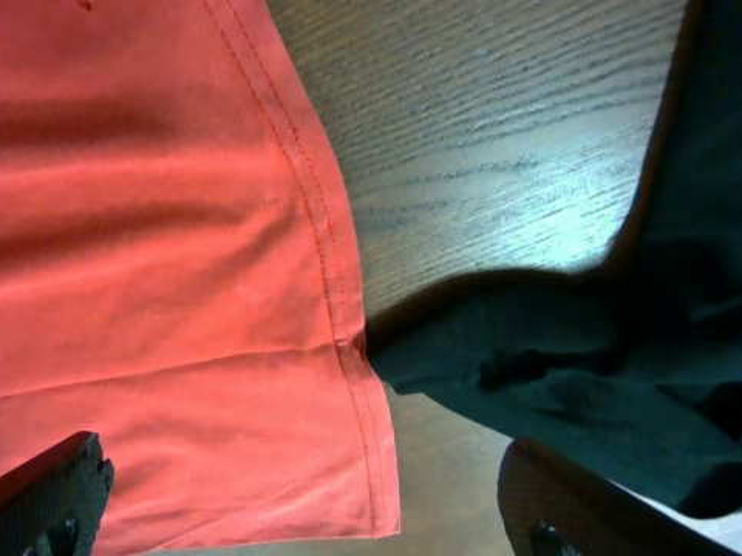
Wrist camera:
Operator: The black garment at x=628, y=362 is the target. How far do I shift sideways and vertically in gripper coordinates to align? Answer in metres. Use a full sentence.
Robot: It's 0.123 metres to the right and 0.037 metres down in the gripper's frame.
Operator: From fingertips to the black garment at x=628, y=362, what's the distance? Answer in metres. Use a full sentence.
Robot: From the fingertips, the distance to the black garment at x=628, y=362 comes to 0.156 metres.
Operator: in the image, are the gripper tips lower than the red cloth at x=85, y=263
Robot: Yes.
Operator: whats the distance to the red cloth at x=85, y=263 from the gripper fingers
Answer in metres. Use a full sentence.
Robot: The straight-line distance between the gripper tips and the red cloth at x=85, y=263 is 0.130 metres.
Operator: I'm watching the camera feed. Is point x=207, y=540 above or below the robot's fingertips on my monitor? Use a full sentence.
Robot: Point x=207, y=540 appears below the robot's fingertips in the shot.
